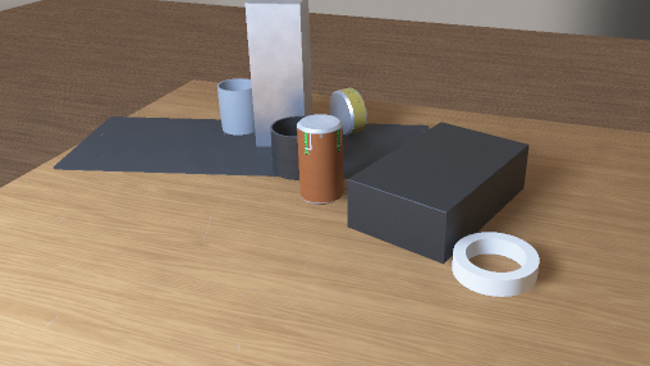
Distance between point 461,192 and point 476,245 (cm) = 7.1
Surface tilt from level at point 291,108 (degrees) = 90
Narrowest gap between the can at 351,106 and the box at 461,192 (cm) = 15.8
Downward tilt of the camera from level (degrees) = 28
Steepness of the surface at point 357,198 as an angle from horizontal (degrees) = 90
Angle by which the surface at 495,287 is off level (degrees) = 90
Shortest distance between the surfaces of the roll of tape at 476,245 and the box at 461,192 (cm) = 0.6
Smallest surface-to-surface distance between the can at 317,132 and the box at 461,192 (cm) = 5.6
